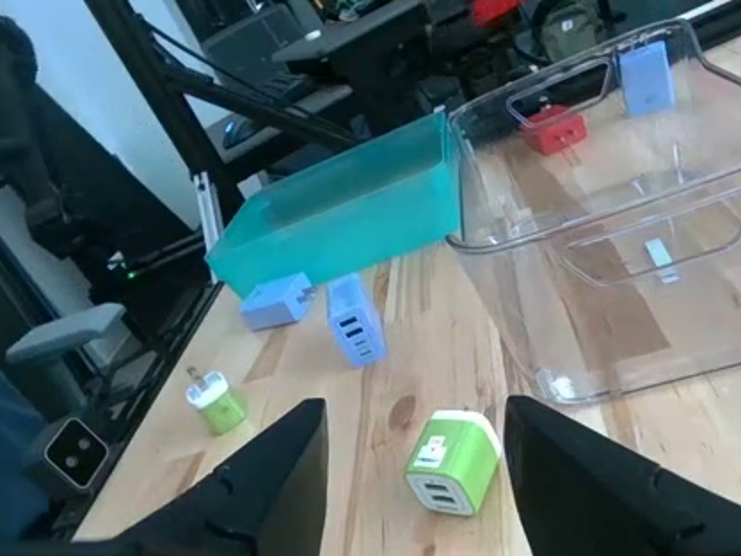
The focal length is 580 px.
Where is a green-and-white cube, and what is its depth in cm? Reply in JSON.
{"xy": [457, 452], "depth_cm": 26.4}
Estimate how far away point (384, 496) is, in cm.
30.6
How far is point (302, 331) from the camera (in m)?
0.51
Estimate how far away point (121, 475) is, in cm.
43.5
